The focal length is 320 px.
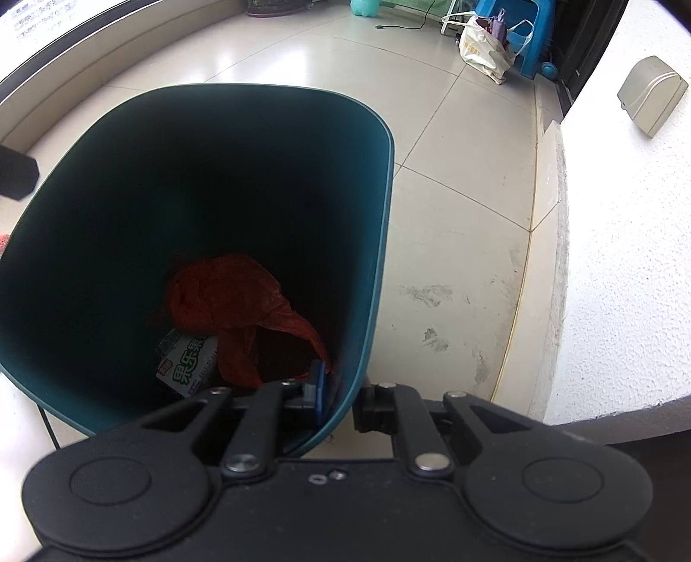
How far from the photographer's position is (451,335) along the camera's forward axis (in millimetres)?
401

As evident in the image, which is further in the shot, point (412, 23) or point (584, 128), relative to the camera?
point (412, 23)

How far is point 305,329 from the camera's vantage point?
0.860 feet

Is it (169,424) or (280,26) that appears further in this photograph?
(280,26)

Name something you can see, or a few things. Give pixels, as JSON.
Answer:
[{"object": "blue plastic stool", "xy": [537, 40]}]

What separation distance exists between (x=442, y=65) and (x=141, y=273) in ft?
3.514

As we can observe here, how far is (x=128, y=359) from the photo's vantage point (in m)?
0.214

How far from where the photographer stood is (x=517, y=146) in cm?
64.5

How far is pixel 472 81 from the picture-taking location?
0.798 metres

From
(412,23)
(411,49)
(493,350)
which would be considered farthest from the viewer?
(412,23)

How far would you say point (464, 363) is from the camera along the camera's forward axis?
384 mm

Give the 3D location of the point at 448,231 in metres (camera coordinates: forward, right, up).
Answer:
(0.485, 0.174, 0.095)

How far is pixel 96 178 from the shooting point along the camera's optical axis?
16.2 centimetres

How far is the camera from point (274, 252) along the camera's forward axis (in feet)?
0.914

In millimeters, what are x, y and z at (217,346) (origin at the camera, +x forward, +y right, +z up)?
(274, -111, -50)

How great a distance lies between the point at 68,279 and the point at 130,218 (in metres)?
0.071

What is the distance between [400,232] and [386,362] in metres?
0.203

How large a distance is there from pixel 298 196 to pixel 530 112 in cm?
96.6
